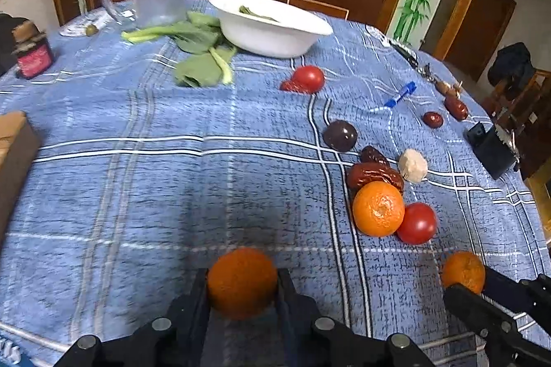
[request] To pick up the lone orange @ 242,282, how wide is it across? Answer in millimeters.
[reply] 31 mm
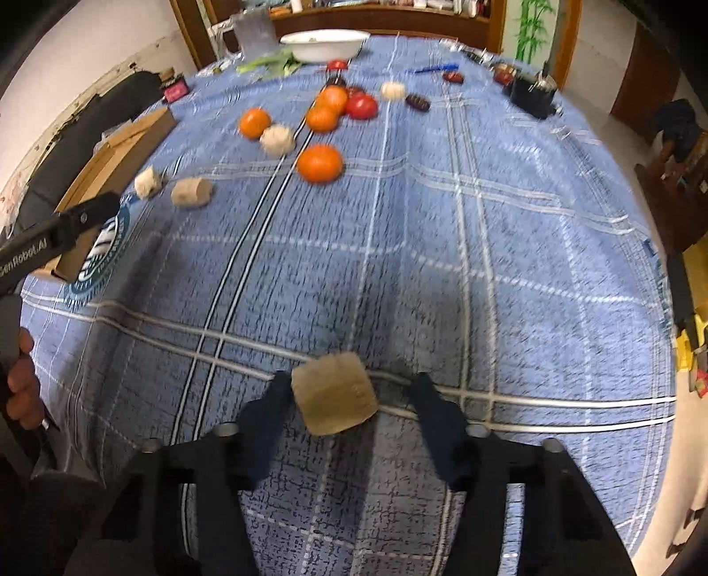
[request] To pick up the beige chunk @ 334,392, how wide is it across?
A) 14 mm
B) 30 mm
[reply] B
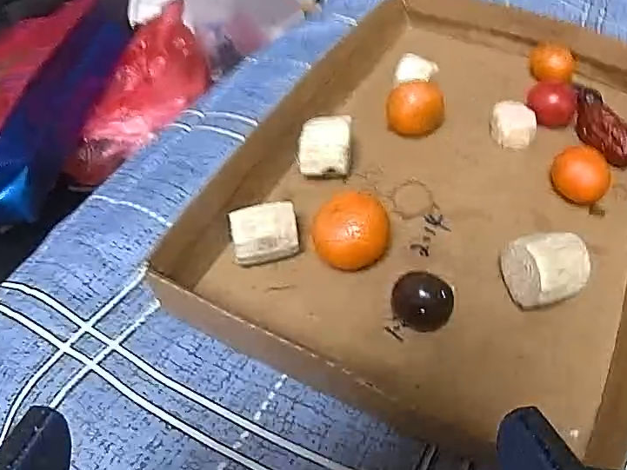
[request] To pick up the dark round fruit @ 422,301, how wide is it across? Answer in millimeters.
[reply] 28 mm
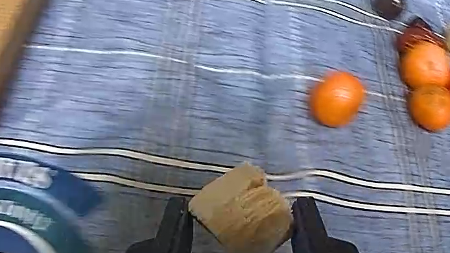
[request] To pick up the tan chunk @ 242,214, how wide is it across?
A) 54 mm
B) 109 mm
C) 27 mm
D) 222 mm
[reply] C
